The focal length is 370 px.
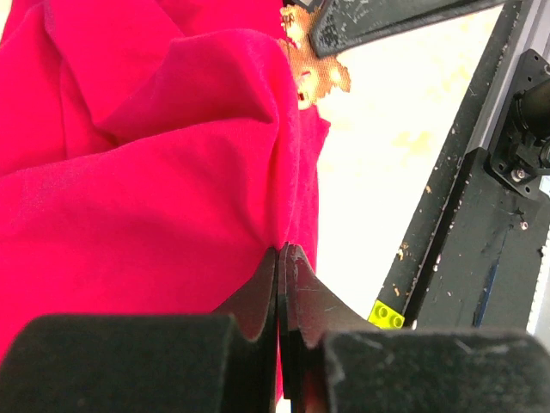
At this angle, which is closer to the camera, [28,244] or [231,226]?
[231,226]

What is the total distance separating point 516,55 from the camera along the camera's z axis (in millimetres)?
442

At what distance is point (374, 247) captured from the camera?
1.023 feet

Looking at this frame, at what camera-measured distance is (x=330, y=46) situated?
16.4cm

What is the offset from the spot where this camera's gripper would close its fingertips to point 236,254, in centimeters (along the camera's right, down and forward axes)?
(-2.2, 0.2, 2.0)

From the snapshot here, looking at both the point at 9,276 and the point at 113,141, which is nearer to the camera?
the point at 9,276

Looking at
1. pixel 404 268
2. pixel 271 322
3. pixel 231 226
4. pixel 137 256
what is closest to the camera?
pixel 271 322

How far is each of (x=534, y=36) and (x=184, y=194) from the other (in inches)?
20.70

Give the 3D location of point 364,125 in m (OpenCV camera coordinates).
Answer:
(0.082, -0.074, 0.339)

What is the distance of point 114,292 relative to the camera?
197mm

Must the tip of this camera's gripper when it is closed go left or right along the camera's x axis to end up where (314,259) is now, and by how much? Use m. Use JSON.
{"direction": "right", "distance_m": 0.025}

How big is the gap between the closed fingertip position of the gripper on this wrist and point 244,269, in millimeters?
29

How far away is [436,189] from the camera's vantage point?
0.357m

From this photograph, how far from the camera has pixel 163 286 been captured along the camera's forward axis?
190 millimetres

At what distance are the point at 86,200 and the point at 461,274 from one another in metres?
0.311

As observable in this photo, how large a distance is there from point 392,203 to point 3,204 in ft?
0.917

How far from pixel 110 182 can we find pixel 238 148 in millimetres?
68

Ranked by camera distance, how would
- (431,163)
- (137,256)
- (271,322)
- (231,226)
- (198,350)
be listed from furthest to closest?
(431,163) → (137,256) → (231,226) → (271,322) → (198,350)

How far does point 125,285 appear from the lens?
195 mm

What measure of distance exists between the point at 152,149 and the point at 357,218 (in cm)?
19.3

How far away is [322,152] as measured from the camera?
31.4 cm

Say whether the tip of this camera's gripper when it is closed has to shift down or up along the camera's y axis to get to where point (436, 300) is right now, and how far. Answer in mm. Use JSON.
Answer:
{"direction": "down", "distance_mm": 63}

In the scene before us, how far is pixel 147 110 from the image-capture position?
20.3 cm

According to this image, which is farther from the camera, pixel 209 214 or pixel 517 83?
pixel 517 83

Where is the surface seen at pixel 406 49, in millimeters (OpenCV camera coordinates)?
(137, -163, 381)

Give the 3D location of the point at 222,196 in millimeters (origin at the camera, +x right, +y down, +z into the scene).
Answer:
(-23, -4, 162)

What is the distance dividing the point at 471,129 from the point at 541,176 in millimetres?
96
